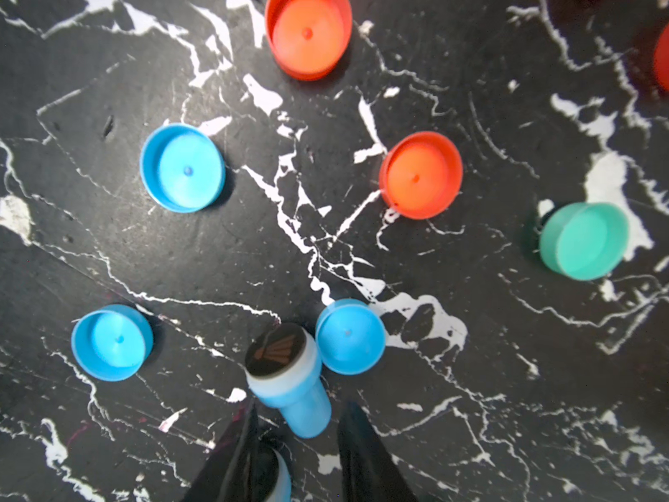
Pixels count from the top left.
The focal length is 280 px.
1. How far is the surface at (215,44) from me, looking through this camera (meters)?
0.087 metres
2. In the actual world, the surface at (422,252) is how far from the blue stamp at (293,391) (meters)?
0.066 metres
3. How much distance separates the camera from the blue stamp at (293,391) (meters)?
0.084 metres
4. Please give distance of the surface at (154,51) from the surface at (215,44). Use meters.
0.020 metres
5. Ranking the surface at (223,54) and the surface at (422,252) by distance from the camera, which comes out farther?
The surface at (422,252)
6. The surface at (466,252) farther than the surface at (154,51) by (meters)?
0.029 metres
